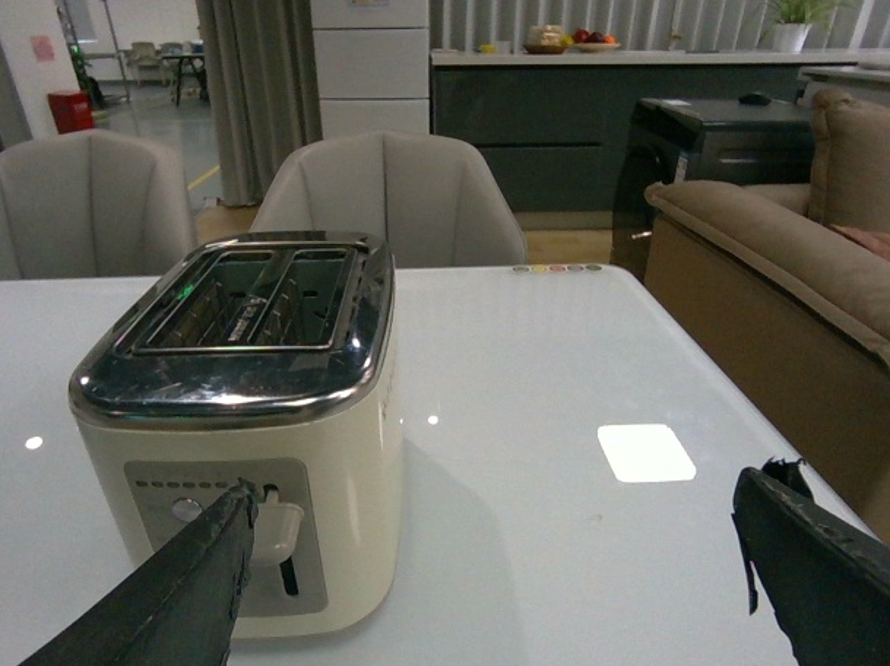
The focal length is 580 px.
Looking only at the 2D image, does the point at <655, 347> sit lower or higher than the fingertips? higher
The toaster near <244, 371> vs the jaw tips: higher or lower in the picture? higher
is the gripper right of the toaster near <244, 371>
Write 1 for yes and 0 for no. 1
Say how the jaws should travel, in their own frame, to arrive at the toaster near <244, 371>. left by 3.6 inches, down by 2.8 inches, forward by 6.1 inches
